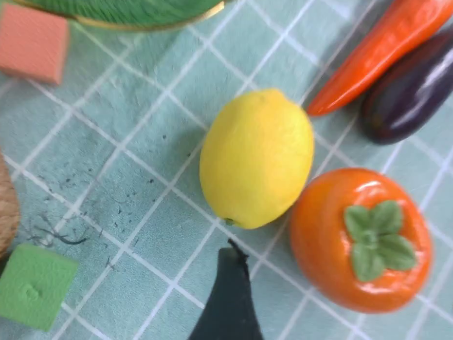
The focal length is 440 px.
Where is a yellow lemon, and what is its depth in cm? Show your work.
Pixel: (256, 158)
Opposite edges: (217, 216), (293, 102)
Size in pixels = sqrt((293 - 217)^2 + (216 - 102)^2) = 137 px
Actual size: about 7.9 cm
Depth = focal length * actual size / size in pixels = 440 * 7.9 / 137 = 25.4 cm
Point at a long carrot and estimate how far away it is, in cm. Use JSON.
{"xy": [384, 47], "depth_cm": 31.5}
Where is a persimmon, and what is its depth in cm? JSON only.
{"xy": [326, 252], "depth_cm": 24.8}
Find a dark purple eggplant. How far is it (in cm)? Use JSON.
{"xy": [424, 82], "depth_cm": 30.1}
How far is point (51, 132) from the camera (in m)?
0.282
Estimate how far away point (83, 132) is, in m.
0.286
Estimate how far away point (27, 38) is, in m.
0.255
